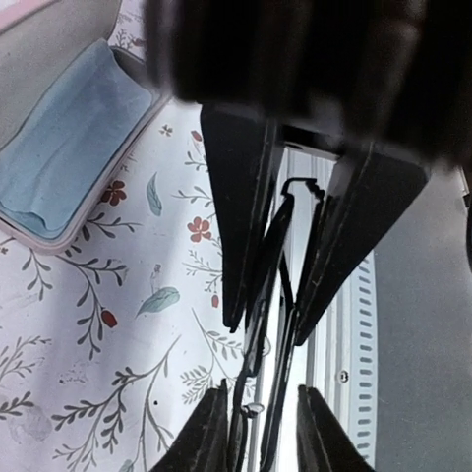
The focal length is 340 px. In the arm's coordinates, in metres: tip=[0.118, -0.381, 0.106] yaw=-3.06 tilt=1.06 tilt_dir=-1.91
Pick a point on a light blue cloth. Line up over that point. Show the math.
Light blue cloth: pixel (38, 181)
Spot straight below the gripper: (155, 390)
Error right in the image ≈ -0.088 m
Error up in the image ≈ 0.100 m
Image right, in the arm's axes = (cos(yaw), sin(yaw)) = (cos(-3.06), sin(-3.06)) = (-0.997, -0.082)
Image up, in the arm's axes = (-sin(yaw), cos(yaw)) = (0.082, -0.997)
Move = error right * image right + error up * image up = -0.088 * (-0.997, -0.082) + 0.100 * (0.082, -0.997) = (0.096, -0.092) m
Goal = tip + move = (0.118, -0.381) + (0.096, -0.092) = (0.214, -0.473) m
Length of the move = sqrt(0.096^2 + (-0.092)^2) = 0.133 m
Already lined up (within 0.02 m)? 0.133 >= 0.02, so no
